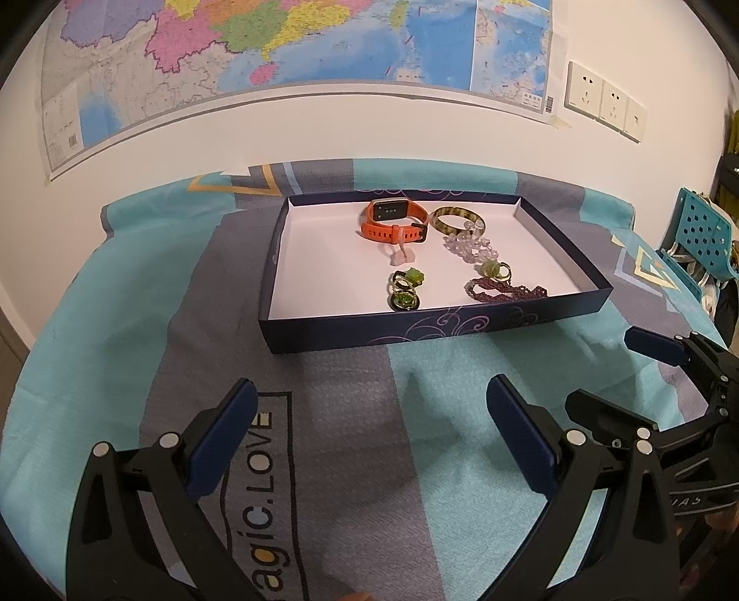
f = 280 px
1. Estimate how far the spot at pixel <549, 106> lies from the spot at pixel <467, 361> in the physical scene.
43.0 cm.
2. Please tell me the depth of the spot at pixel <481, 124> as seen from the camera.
33.4 cm.
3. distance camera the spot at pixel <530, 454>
6.4 cm.
